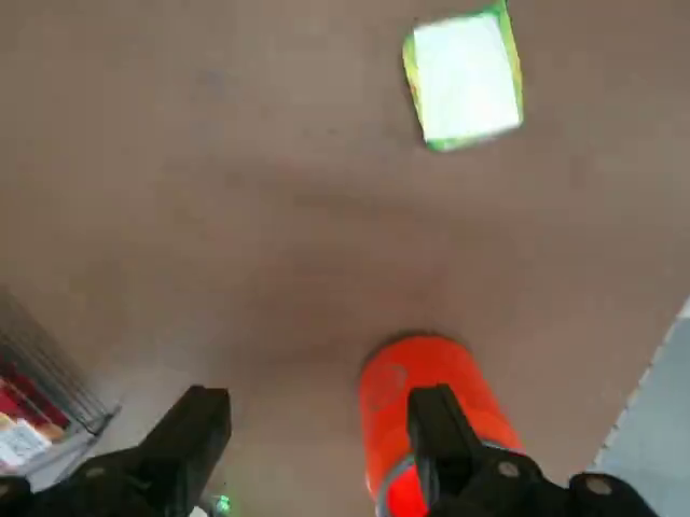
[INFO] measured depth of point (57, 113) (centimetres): 48.3
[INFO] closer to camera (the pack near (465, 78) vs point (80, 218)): pack near (465, 78)
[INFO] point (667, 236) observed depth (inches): 21.9
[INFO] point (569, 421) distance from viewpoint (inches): 25.5
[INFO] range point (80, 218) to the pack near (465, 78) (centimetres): 48.9
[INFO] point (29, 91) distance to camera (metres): 0.475
